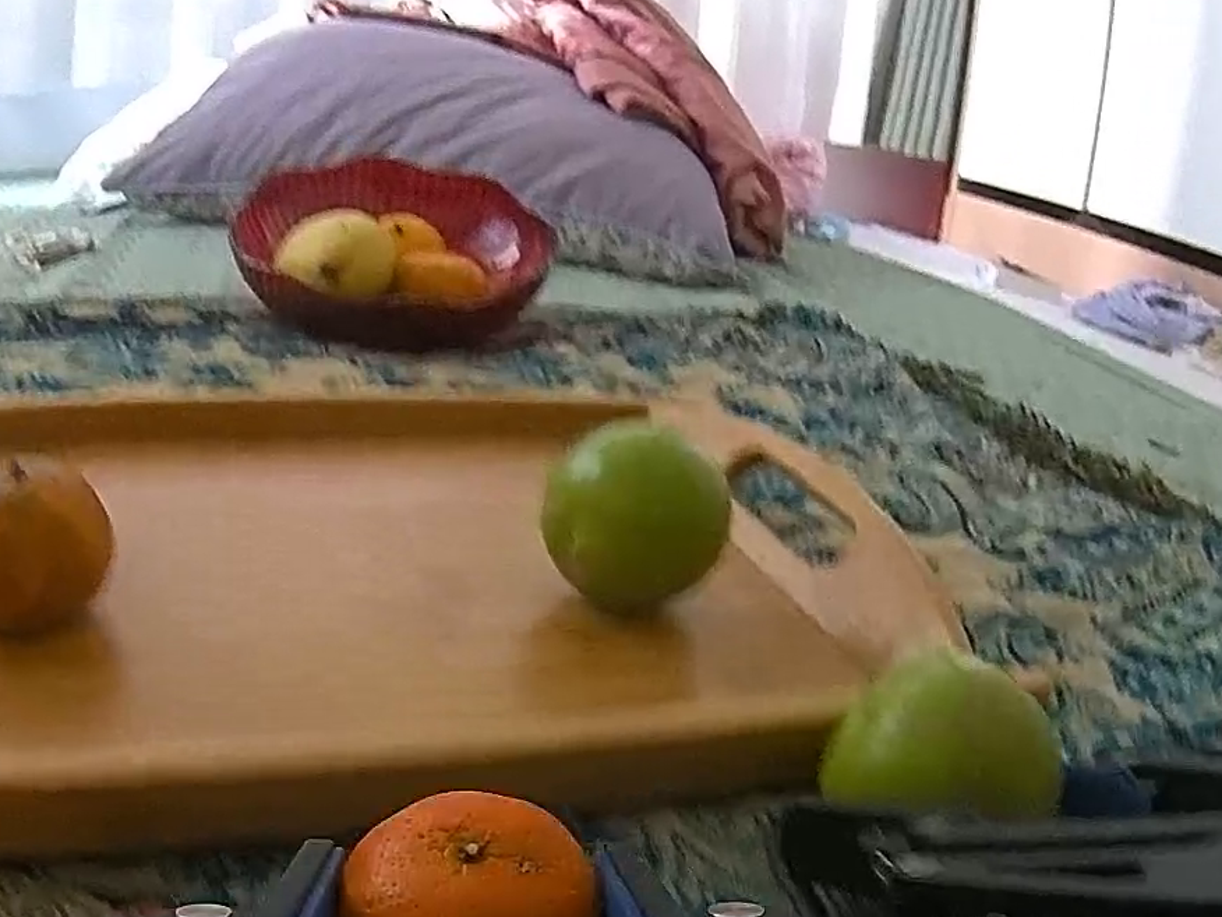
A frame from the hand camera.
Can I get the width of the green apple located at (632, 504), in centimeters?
5.5 cm
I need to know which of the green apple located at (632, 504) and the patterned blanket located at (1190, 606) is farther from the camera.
the patterned blanket
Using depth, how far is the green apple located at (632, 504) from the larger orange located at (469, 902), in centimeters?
19.4 cm
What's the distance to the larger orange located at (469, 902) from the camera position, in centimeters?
12.2 cm
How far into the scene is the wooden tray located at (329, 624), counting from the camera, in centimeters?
30.3 cm
